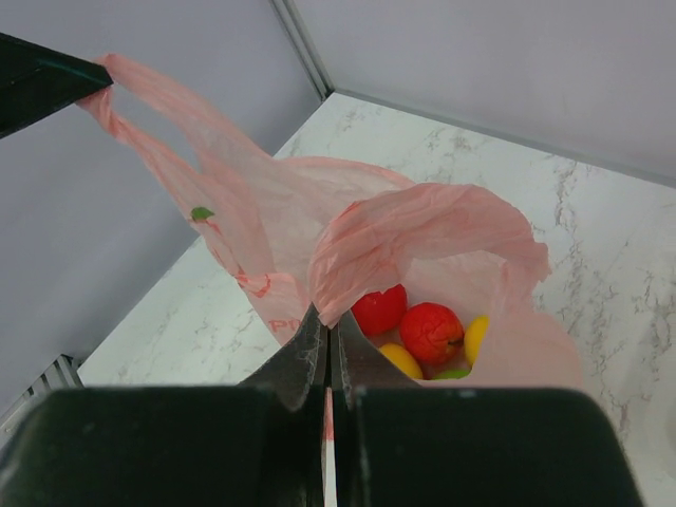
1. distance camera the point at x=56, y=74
Approximately 26.2 centimeters.
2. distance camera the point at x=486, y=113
Approximately 61.9 centimeters.
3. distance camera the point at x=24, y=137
Approximately 56.7 centimeters.
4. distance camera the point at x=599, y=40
Approximately 42.4 centimeters.
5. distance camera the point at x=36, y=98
Approximately 25.9 centimeters.
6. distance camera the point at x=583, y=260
Approximately 47.3 centimeters.
